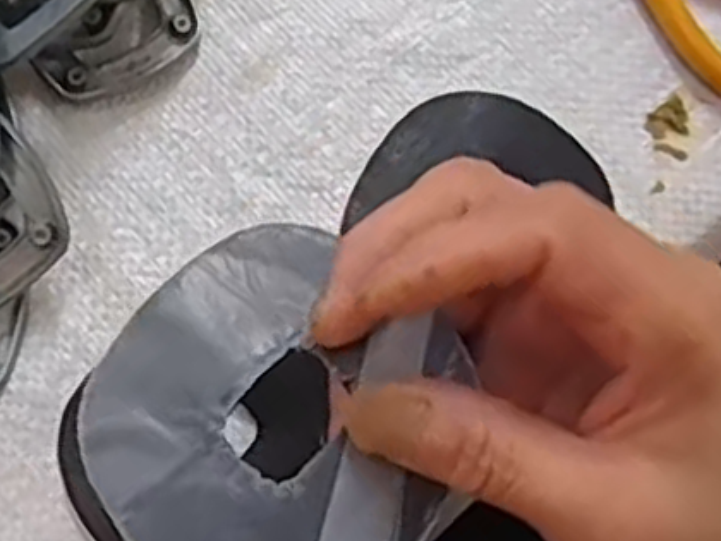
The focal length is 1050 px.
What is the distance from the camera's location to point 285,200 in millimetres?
330

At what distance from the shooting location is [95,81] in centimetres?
32.2

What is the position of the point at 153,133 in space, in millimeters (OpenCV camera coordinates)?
(-66, -44, 329)

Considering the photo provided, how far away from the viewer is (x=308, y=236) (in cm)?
24.3

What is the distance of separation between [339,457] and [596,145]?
0.167 m

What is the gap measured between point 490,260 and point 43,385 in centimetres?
15.7

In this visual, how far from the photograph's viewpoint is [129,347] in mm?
227

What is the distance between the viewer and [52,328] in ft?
1.006

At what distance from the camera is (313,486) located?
0.225 meters

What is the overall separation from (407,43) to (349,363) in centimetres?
15.3

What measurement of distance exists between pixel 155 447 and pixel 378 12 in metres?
0.186

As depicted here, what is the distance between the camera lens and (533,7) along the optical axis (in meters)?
0.361

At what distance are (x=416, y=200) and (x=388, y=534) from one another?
7.2cm

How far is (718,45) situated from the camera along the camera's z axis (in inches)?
14.40

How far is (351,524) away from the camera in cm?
22.7

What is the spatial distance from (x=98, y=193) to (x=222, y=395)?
0.120m

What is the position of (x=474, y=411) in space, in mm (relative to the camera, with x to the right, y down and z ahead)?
(22, 29, 222)

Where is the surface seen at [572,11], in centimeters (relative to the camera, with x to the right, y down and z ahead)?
(6.9, -8.7, 36.3)
